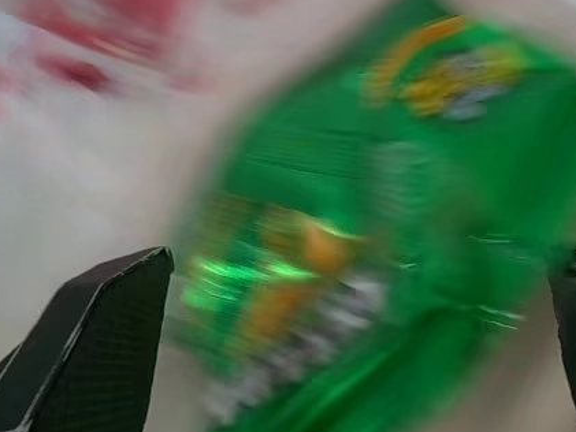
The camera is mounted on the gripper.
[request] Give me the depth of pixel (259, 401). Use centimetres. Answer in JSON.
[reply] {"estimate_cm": 13.3}
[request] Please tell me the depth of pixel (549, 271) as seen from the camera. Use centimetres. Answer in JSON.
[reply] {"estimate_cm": 10.6}
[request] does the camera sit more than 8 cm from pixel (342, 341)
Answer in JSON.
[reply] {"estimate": true}
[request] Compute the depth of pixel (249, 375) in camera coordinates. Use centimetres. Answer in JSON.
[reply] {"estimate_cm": 13.7}
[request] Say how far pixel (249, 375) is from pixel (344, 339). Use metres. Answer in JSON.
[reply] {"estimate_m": 0.028}
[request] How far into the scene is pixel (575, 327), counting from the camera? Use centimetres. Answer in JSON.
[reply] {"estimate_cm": 8.8}
